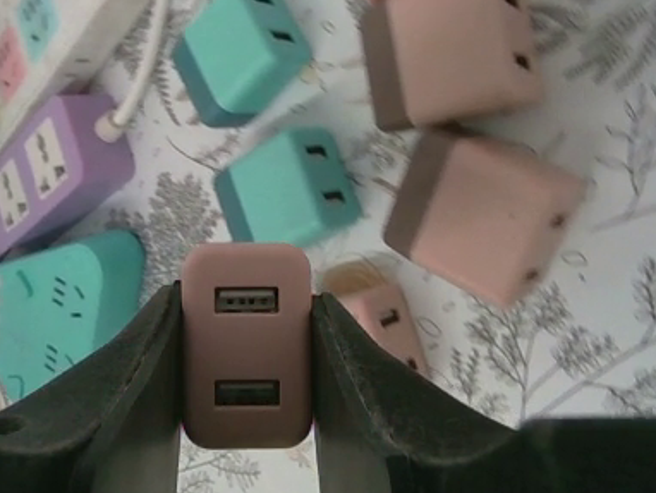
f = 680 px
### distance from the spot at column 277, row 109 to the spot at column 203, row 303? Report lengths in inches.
6.2

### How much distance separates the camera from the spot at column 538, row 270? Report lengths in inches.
8.0

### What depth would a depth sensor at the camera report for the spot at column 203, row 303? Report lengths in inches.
5.1

